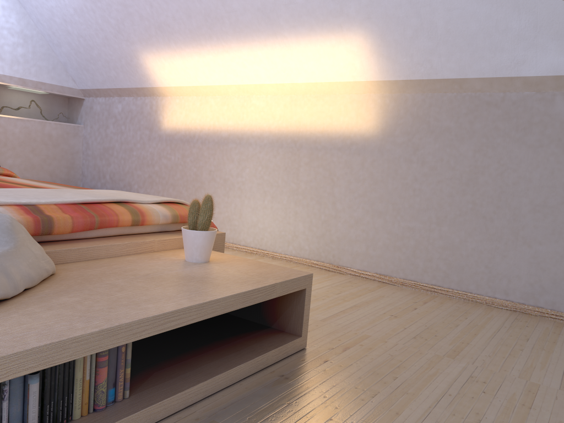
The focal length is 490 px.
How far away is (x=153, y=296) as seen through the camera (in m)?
1.43

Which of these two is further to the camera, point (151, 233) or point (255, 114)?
point (255, 114)

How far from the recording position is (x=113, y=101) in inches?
188

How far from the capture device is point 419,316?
2528 millimetres

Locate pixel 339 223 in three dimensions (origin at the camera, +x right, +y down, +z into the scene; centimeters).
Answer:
(40, 9, 342)

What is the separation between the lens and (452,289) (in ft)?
9.84

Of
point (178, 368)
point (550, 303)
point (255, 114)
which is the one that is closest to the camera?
point (178, 368)

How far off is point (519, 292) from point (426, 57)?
1.46 metres

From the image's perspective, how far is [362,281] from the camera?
323 centimetres

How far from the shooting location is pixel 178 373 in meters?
1.50

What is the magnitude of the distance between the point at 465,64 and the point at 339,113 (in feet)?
2.95

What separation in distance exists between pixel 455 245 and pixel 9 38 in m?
4.14

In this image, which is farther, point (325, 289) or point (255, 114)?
point (255, 114)

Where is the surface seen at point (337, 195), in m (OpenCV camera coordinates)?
(0.39, -0.11, 3.42)

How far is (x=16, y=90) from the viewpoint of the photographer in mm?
4757

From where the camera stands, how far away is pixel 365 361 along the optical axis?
187 cm

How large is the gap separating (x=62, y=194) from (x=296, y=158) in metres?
1.83

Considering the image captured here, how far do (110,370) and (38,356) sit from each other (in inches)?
11.2

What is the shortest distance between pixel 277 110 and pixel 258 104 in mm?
191

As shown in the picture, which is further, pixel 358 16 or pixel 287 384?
pixel 358 16

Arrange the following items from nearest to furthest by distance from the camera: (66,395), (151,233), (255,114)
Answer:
1. (66,395)
2. (151,233)
3. (255,114)

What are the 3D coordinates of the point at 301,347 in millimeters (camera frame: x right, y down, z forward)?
(75, 534, 1920)

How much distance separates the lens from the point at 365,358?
6.22ft
